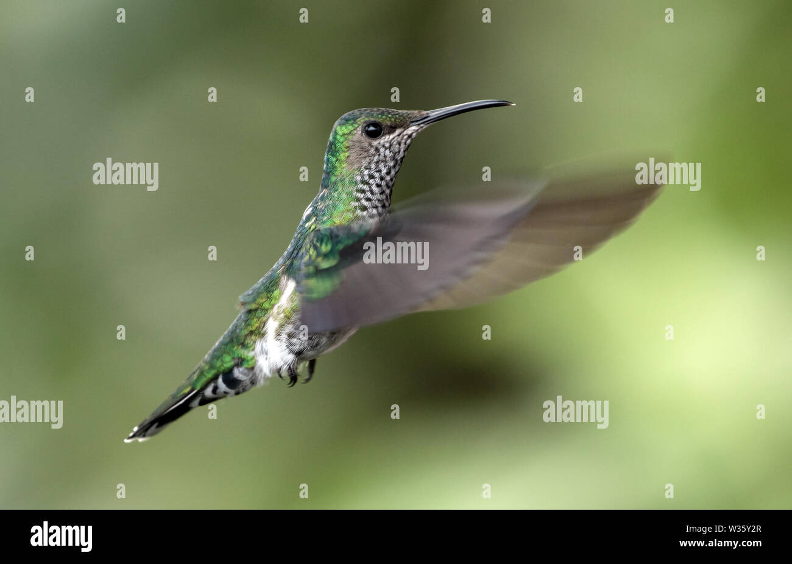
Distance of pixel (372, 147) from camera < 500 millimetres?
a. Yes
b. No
a.
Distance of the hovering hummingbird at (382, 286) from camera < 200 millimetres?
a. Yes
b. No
b.
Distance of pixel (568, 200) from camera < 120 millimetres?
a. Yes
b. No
b.
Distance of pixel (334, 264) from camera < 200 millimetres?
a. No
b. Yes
a.
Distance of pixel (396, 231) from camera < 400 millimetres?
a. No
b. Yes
b.
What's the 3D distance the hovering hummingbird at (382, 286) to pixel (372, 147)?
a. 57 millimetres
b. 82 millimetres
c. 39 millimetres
a.
